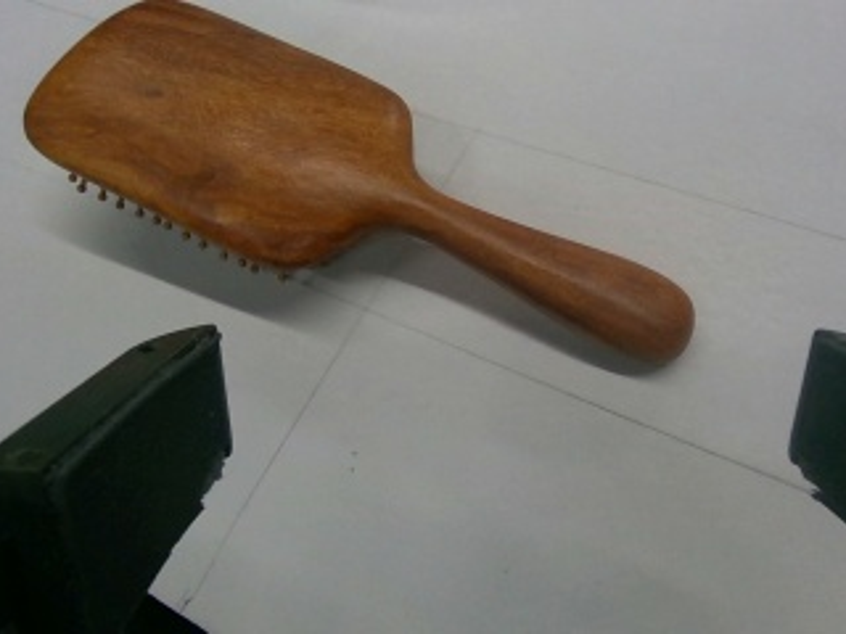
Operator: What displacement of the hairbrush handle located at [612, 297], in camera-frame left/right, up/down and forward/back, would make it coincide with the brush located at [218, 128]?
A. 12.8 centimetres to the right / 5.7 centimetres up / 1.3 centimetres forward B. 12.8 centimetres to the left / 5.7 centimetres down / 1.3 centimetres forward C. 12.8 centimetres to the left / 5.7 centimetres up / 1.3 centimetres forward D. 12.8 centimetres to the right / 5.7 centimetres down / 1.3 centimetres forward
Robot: C
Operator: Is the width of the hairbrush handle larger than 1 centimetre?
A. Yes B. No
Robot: A
